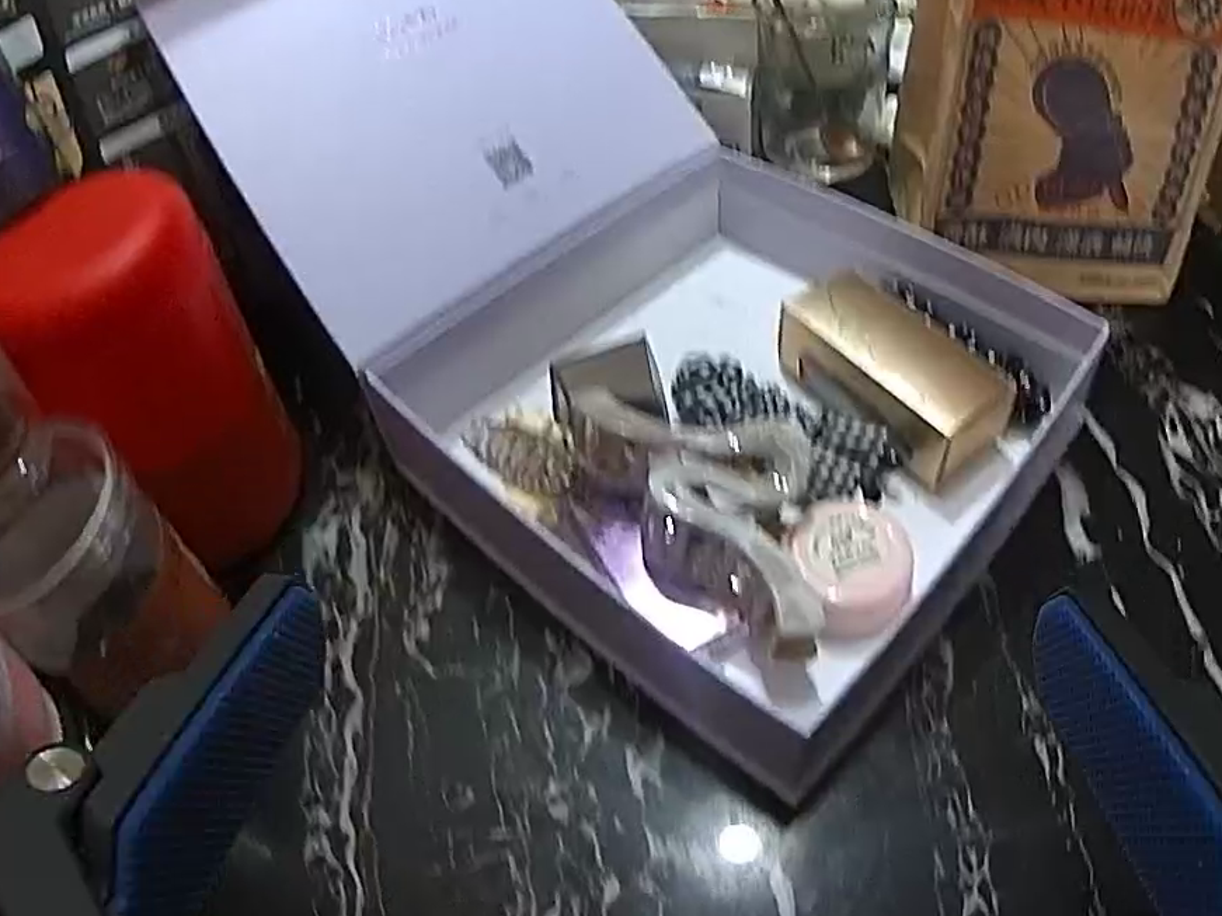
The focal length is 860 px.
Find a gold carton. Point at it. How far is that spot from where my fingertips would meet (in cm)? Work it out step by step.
Where the fingertips would meet: at (671, 560), depth ≈ 13.1 cm
Gold carton: at (843, 338), depth ≈ 36.0 cm
Forward = object depth - fingertip depth = 36.0 - 13.1 = 22.9 cm
Right of the fingertips ≈ 7.3 cm
Down from the fingertips ≈ -3.3 cm
Total distance = sqrt(forward^2 + right^2 + down^2) = sqrt(22.9^2 + 7.3^2 + (-3.3)^2) = 24.3 cm
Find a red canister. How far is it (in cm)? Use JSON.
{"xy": [103, 293], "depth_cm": 24.2}
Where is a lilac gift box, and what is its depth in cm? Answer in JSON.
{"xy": [477, 173], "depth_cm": 37.7}
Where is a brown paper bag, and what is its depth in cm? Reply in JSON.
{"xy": [1085, 3], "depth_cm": 32.7}
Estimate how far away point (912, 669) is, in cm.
28.9
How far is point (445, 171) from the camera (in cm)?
37.0
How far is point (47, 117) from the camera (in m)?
0.317
